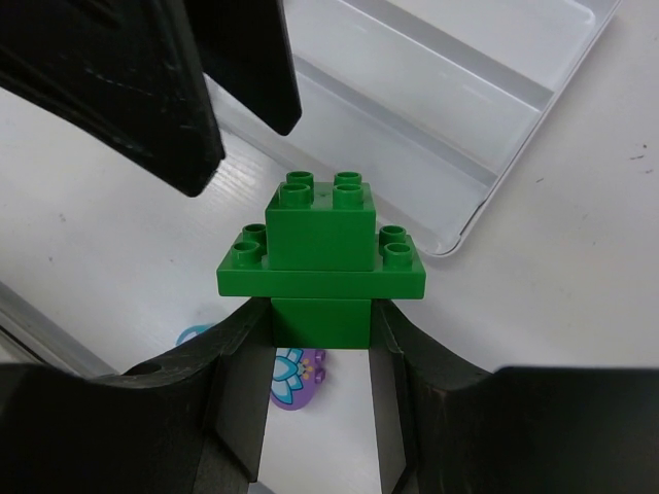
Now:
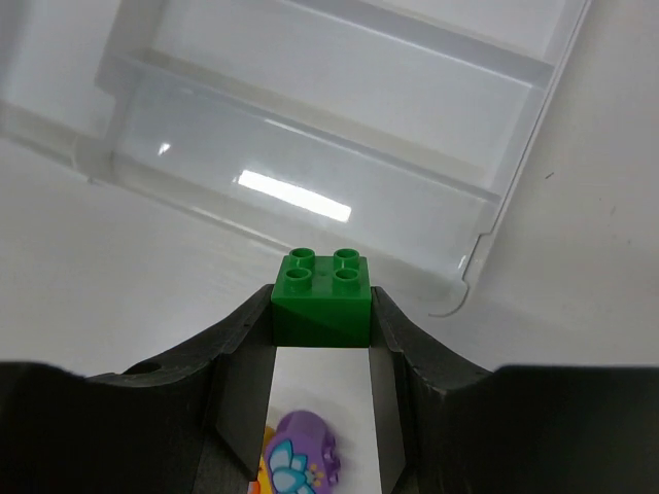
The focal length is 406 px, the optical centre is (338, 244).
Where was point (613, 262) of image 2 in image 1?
[575, 247]
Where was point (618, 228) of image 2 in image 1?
[582, 221]
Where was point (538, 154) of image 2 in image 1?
[527, 153]
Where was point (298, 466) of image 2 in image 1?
[293, 358]
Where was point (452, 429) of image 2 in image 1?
on the gripper
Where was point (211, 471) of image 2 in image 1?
on the gripper
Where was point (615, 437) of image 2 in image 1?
on the gripper
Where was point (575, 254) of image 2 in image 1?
[546, 235]
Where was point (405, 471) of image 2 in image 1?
on the gripper
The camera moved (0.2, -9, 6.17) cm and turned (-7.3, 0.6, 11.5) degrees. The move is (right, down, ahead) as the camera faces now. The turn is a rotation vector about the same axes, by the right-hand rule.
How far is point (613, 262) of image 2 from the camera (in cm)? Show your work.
In image 1: (575, 247)
Lens distortion: small
Without the rotation = (575, 247) rotated by (7.3, -0.6, -11.5) degrees = (563, 148)
Parallax in y = 148 - 262 = -114 px
Pixels from centre = 148 - 244 = -96 px
Depth = (focal length * move down - pixels from centre * move ahead) / parallax = (406 * (-9) - (-96) * 6.17) / (-114) = (-3654 - (-592.32)) / (-114) = -3061.68 / (-114) = 26.9 cm
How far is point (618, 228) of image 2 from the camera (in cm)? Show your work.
In image 1: (582, 221)
Lens distortion: small
Without the rotation = (582, 221) rotated by (7.3, -0.6, -11.5) degrees = (567, 120)
Parallax in y = 120 - 228 = -108 px
Pixels from centre = 120 - 244 = -124 px
Depth = (focal length * move down - pixels from centre * move ahead) / parallax = (406 * (-9) - (-124) * 6.17) / (-108) = (-3654 - (-765.08)) / (-108) = -2888.92 / (-108) = 26.7 cm
